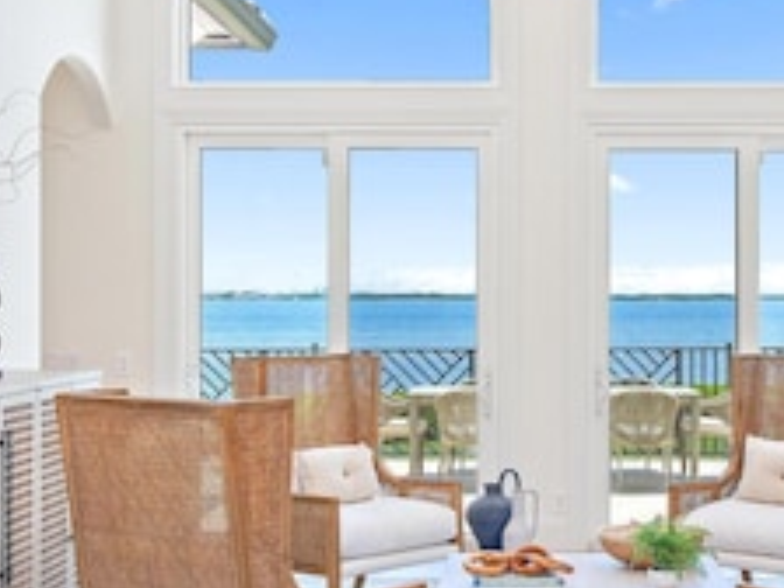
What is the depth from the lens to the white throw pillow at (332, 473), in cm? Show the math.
Edges: (293, 473), (379, 473)
Physical size parallel to the image plane ≈ 33.6 cm
Size in the image = 379 - 293 = 86 px
Focal length ≈ 1400 px
Depth = focal length × physical size / size in the image = 1400 × 33.6 / 86 = 547.0 cm
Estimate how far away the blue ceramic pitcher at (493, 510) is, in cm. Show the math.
Edges: (506, 468), (486, 551)
Physical size parallel to the image plane ≈ 29.3 cm
Size in the image = √((506 - 486)² + (551 - 468)²) = 85 px
Depth = focal length × physical size / size in the image = 1400 × 29.3 / 85 = 482.6 cm
